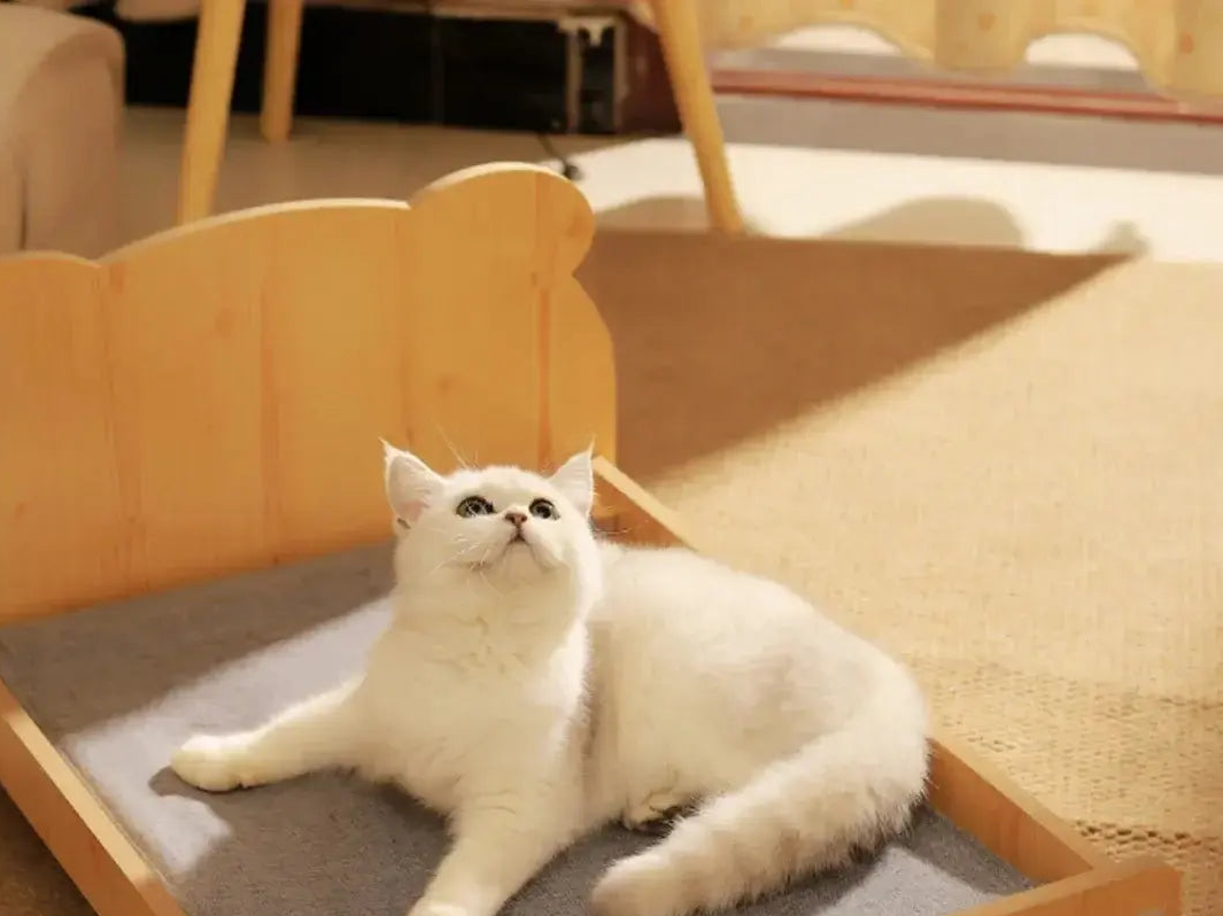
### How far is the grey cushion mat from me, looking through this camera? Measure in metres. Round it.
1.7 m

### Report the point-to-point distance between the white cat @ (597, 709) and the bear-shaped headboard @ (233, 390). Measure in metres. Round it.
0.3 m

